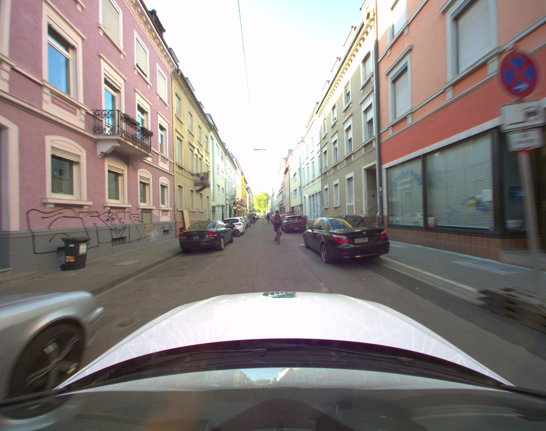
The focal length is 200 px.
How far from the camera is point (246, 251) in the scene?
8.82 metres

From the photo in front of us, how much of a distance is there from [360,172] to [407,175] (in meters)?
3.92

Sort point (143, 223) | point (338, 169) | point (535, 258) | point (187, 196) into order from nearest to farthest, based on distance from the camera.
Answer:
point (535, 258)
point (143, 223)
point (338, 169)
point (187, 196)

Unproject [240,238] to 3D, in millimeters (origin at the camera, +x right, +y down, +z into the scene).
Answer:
(-2403, 1603, 13493)

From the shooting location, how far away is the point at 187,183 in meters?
16.7

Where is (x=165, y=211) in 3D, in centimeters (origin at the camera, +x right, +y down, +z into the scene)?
(-696, -19, 1275)

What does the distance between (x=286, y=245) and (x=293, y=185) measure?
27.2m

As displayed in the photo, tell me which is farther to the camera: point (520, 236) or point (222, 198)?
point (222, 198)

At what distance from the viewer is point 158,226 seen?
462 inches

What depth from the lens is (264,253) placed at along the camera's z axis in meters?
8.01

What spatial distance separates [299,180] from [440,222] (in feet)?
81.7

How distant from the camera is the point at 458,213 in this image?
6293mm

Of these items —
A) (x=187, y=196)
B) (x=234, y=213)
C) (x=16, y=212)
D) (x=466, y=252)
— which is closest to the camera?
(x=16, y=212)

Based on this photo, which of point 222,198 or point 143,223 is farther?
point 222,198

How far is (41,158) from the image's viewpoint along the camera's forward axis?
5586 mm

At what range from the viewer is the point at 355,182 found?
1286cm

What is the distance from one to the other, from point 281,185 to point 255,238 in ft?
162

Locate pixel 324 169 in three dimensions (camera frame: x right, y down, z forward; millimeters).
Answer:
(4455, -4187, 19250)

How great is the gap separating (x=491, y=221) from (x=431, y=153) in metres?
2.94

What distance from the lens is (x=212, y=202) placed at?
25033 millimetres

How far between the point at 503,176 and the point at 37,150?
40.6ft

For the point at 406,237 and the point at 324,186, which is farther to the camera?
the point at 324,186

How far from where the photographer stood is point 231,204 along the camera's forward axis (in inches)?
1558
